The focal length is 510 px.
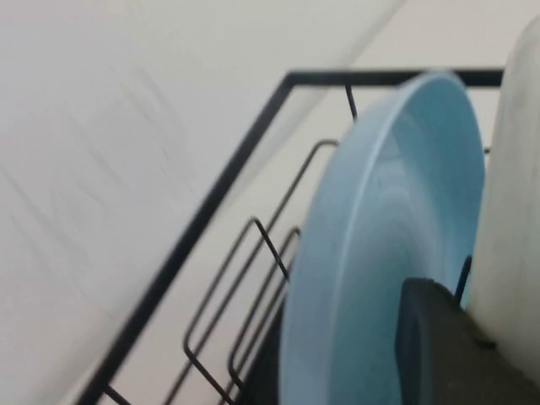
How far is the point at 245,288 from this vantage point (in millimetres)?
414

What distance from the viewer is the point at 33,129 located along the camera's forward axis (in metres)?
0.339

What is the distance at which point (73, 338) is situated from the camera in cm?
40.4

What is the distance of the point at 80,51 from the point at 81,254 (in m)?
0.148

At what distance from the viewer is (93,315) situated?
0.412 meters

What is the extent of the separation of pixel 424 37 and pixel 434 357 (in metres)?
0.527

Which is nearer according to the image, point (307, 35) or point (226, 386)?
point (226, 386)

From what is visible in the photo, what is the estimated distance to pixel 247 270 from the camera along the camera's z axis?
0.426m

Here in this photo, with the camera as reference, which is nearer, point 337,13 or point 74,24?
point 74,24

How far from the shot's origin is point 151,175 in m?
0.416

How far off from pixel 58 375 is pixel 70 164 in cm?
16.6

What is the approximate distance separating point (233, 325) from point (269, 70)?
0.777ft

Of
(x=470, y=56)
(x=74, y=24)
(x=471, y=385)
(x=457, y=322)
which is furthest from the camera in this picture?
(x=470, y=56)

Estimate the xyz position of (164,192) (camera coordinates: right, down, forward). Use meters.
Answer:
(-0.084, -0.014, 0.430)

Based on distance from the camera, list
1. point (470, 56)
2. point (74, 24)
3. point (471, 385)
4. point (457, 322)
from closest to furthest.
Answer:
point (471, 385)
point (457, 322)
point (74, 24)
point (470, 56)

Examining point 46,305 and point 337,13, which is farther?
point 337,13

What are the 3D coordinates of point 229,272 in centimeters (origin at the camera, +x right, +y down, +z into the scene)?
(-3.0, 5.4, 43.6)

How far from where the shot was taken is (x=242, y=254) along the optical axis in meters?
0.443

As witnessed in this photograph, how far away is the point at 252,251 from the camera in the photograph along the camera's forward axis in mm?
431

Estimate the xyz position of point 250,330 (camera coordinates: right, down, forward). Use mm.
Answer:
(-11, 91, 382)

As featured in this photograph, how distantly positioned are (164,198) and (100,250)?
0.067 m

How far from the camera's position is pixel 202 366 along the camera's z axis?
0.375 metres

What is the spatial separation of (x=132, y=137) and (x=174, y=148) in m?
0.041
